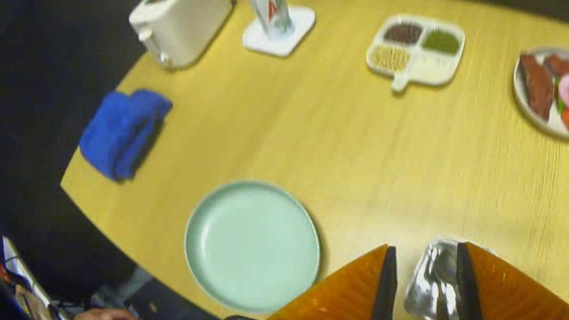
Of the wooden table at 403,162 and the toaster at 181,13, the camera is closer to the wooden table.
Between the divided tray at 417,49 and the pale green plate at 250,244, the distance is 17 inches.
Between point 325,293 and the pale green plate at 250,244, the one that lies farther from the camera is the pale green plate at 250,244.
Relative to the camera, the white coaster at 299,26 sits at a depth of 26 inches.
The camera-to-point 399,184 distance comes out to 17 inches.
